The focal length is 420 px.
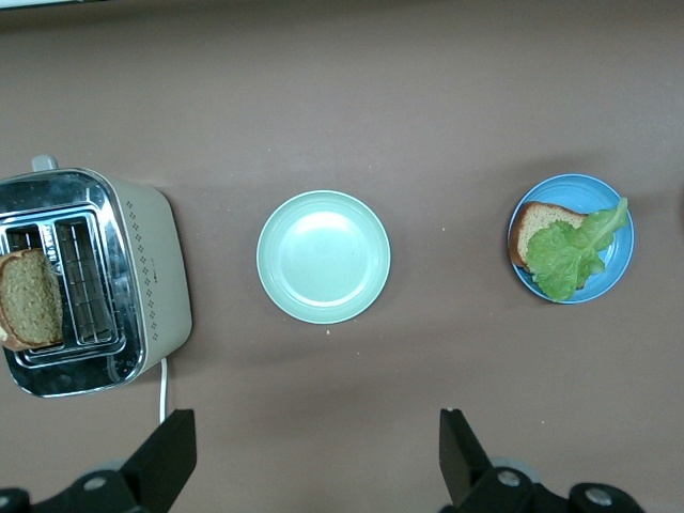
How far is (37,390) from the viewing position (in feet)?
1.478

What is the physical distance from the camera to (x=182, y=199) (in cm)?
62.6

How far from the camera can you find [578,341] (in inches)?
26.02

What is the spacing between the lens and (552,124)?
0.642m

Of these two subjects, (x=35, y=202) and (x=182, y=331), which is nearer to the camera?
(x=35, y=202)

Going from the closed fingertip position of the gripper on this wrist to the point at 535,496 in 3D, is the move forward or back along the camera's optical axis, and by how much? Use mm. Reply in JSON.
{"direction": "back", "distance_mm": 66}

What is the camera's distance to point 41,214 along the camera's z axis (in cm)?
43.8

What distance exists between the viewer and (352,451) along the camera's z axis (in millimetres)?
656

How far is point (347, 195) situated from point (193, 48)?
0.317 metres

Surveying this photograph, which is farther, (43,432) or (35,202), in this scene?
(43,432)

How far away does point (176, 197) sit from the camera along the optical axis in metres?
0.625

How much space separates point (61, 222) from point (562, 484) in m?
0.813

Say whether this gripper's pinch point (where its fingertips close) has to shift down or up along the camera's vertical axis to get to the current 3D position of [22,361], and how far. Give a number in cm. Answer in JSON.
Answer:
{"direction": "down", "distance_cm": 4.7}

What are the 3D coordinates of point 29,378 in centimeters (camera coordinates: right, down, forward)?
(-34.5, 12.9, 44.8)

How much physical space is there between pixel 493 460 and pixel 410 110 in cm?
57.1

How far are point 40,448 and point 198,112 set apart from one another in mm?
571

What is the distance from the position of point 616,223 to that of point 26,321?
0.751m

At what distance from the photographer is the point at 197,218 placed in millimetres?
628

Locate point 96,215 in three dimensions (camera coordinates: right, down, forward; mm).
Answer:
(-268, -49, 443)

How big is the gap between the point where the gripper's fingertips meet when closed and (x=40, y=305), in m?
0.423

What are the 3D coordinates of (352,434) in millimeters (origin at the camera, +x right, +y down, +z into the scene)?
(11, 275, 655)

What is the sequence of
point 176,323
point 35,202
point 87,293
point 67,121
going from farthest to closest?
point 67,121 → point 176,323 → point 87,293 → point 35,202

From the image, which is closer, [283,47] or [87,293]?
[87,293]

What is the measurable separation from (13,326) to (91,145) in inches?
12.51

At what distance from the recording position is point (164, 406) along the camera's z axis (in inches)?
24.98

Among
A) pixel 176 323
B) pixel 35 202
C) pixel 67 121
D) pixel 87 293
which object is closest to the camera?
pixel 35 202

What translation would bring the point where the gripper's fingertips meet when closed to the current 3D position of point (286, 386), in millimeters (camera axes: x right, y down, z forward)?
(-81, 134, 482)
